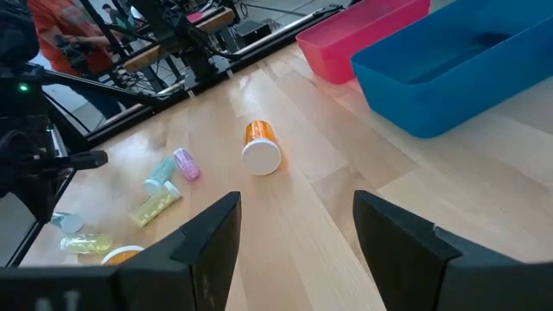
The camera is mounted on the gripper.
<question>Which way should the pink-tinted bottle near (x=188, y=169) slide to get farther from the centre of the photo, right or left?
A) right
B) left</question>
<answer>B) left</answer>
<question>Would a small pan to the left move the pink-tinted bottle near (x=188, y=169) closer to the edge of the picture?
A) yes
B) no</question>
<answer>B) no</answer>
